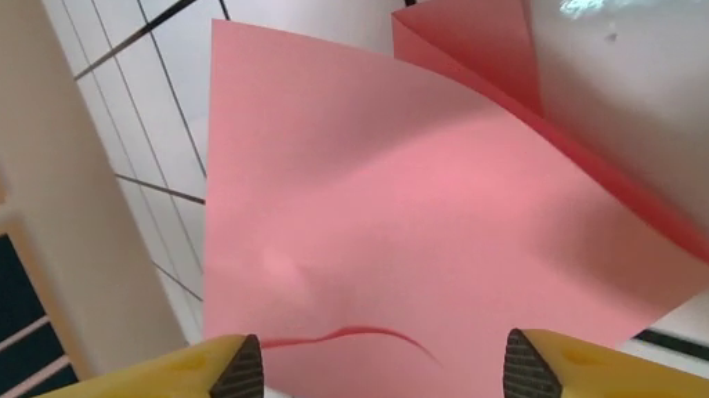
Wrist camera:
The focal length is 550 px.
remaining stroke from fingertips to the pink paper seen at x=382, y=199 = 53 mm
